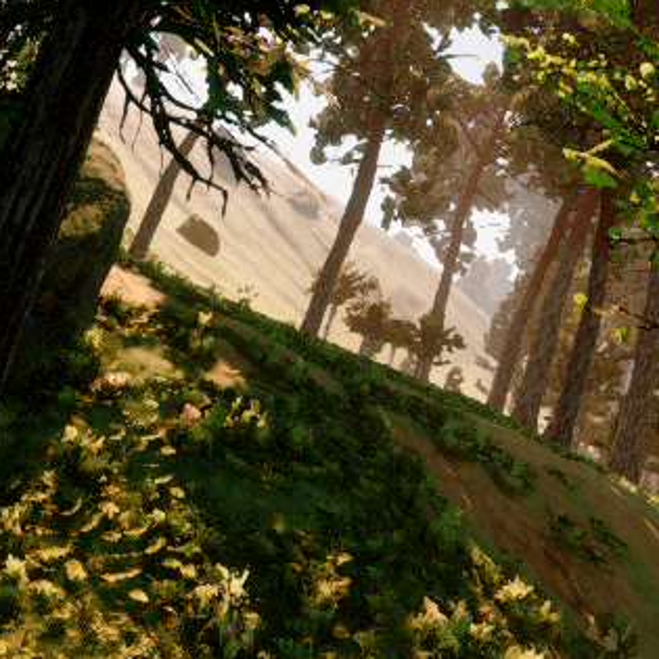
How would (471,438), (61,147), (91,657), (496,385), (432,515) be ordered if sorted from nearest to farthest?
1. (61,147)
2. (91,657)
3. (432,515)
4. (471,438)
5. (496,385)

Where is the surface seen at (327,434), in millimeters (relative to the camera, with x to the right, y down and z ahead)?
(-81, 1341, 9744)

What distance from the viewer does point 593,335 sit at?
21.9m

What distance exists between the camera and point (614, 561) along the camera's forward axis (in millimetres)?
14183

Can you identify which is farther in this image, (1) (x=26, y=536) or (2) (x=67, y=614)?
(1) (x=26, y=536)

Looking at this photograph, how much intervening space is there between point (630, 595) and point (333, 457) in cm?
758

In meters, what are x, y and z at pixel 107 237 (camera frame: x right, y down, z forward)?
(-2.86, -1.19, 8.30)

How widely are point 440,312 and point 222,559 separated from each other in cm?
4000

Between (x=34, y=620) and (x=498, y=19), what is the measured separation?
22.6 m

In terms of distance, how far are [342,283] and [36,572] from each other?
163 feet

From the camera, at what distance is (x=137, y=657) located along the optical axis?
553 cm

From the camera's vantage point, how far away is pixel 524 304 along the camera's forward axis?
38240 mm

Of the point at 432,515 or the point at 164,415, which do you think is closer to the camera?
the point at 164,415

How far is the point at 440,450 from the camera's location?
43.0ft

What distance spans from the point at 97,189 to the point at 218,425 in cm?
341

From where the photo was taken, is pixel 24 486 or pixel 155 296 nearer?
pixel 24 486

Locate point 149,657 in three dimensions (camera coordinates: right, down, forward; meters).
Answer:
(-1.39, 2.39, 5.50)

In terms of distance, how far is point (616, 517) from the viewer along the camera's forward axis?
51.1 ft

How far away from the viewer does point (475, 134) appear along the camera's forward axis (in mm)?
53366

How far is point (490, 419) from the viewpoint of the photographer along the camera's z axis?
18651 mm

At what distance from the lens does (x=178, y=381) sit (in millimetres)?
8538

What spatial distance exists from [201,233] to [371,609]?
5094 centimetres

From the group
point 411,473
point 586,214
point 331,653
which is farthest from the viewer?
point 586,214
